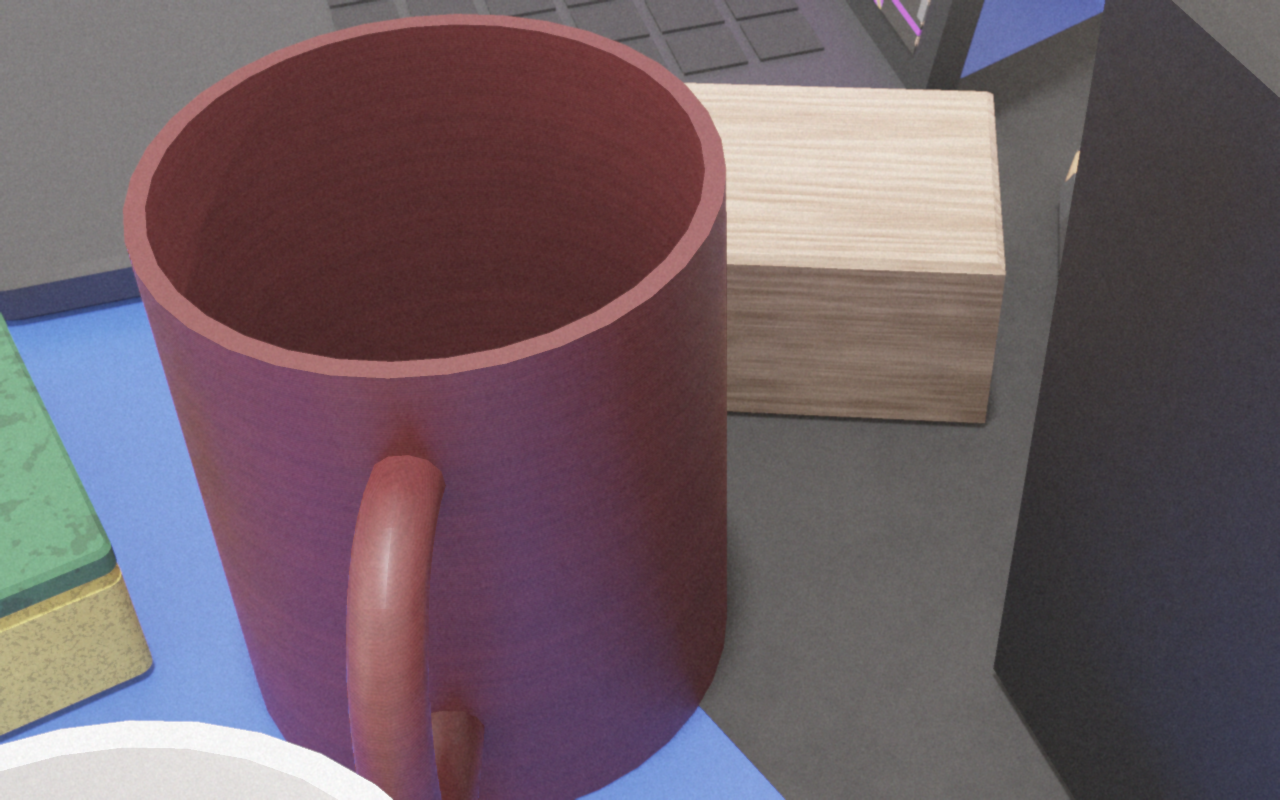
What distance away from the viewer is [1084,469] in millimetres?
248

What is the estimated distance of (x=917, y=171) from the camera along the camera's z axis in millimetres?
339

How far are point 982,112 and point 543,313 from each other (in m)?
0.102

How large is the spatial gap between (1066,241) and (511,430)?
78 mm

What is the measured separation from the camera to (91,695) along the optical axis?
0.995 feet

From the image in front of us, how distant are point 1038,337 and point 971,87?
9.2cm

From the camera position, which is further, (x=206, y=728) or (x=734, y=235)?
(x=734, y=235)

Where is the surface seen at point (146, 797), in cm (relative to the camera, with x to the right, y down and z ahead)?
(-4.8, 3.8, 17.0)

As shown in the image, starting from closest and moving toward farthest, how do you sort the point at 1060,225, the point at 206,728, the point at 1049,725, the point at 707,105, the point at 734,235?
the point at 206,728 → the point at 1049,725 → the point at 734,235 → the point at 707,105 → the point at 1060,225

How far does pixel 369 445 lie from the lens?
22.7 centimetres

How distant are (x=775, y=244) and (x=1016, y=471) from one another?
0.211ft

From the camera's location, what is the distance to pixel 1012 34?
0.447 meters

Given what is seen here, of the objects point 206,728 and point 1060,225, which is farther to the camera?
point 1060,225

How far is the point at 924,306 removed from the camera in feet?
1.067

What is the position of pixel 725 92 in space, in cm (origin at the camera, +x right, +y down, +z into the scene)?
(1.7, -6.3, 36.1)

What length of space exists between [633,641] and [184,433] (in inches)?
2.90

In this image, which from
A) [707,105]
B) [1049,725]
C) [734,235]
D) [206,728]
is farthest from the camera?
[707,105]

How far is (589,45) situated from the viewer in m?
0.271

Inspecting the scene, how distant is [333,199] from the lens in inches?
11.49

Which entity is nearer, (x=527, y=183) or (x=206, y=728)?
(x=206, y=728)

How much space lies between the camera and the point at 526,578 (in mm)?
247

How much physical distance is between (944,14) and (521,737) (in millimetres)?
200

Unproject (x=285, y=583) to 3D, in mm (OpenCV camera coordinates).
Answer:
(-51, 27, 255)
